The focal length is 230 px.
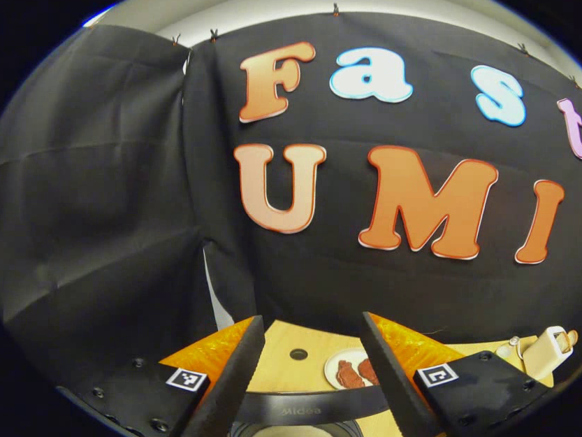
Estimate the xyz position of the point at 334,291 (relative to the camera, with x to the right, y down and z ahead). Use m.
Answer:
(0.140, 0.271, 0.688)

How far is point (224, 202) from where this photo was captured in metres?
0.778

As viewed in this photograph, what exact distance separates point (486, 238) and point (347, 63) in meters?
0.722

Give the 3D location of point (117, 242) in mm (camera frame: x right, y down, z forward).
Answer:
(-557, 83, 550)

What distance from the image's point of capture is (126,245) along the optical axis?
0.581 meters

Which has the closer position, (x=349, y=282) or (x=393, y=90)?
(x=393, y=90)

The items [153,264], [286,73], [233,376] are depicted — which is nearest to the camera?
[233,376]

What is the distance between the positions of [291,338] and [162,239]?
61.6 cm

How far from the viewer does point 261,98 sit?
611 millimetres

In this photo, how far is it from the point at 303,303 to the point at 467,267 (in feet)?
1.875

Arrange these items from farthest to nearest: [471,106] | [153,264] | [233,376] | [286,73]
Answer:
[153,264]
[286,73]
[471,106]
[233,376]

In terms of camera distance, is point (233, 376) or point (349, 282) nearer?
point (233, 376)

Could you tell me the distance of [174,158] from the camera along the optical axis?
759mm

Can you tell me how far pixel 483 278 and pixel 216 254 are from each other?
983 mm

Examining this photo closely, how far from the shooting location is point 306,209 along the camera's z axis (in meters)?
0.651

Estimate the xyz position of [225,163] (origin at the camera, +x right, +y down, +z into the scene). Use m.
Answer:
(-0.235, -0.218, 0.748)

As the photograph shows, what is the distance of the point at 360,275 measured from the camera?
2.098ft

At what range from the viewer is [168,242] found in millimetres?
740

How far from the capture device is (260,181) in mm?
678

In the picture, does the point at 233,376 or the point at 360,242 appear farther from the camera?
the point at 360,242

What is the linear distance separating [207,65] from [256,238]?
78.7 centimetres

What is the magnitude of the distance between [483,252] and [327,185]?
537mm

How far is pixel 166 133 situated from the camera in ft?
2.293
